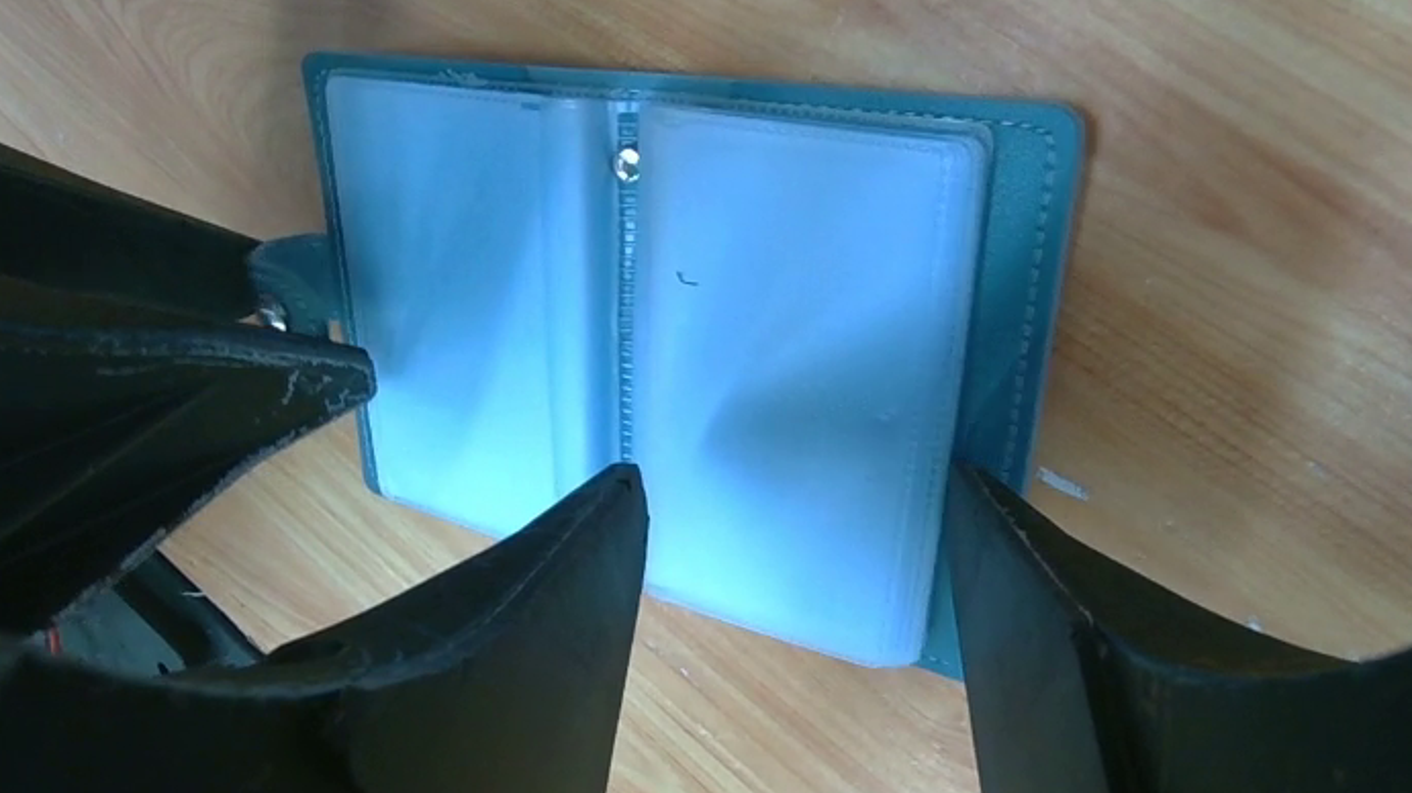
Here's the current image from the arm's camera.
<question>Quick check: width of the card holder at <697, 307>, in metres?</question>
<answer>0.102</answer>
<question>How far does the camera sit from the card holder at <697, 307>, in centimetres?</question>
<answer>15.8</answer>
